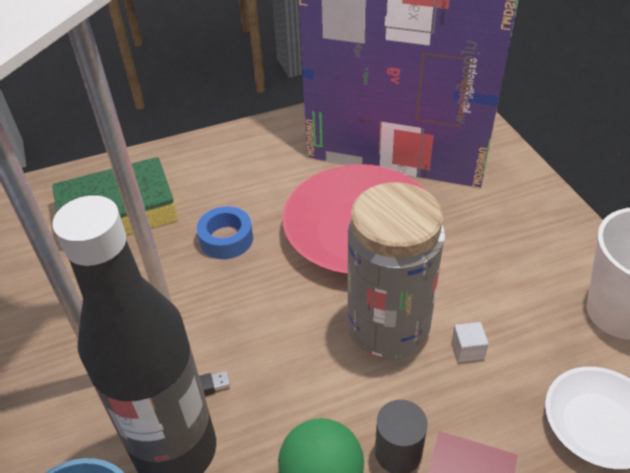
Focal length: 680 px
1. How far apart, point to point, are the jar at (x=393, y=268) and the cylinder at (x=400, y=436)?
0.11 meters.
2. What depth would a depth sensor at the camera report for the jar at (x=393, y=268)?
0.45 meters.
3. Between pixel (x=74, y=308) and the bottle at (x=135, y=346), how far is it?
0.12 meters.
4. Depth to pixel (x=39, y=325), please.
0.57 meters.
